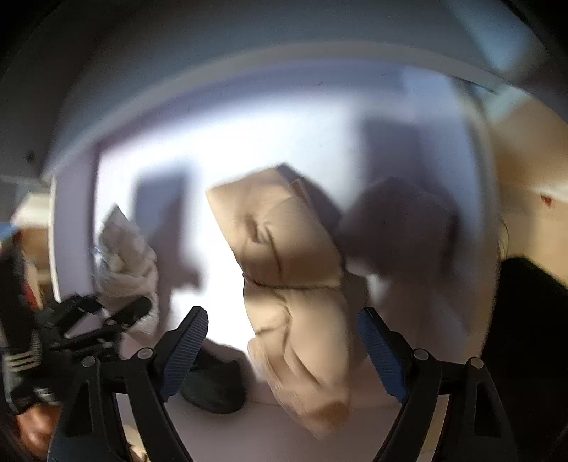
> Which one's nearer, the point at x=183, y=80 or the point at x=342, y=162?
1) the point at x=342, y=162
2) the point at x=183, y=80
1) the point at x=342, y=162
> What's the 3D distance the point at x=342, y=162 to the white cloth at x=124, y=255?
1) 18.5 in
2) 8.0 in
3) 5.3 in
4) 12.1 in
2) 8.0 in
> Do you think the white cloth at x=124, y=255 or the point at x=217, y=99 is closer to the camera?
1) the point at x=217, y=99
2) the white cloth at x=124, y=255
2) the white cloth at x=124, y=255
> Would the point at x=378, y=298 be more than 10 in from the camera in this shot?
1) No
2) Yes
1) No
> Determine whether the point at x=177, y=137 is located at a distance greater than 5.7 in from the camera.
1) No
2) Yes
2) Yes
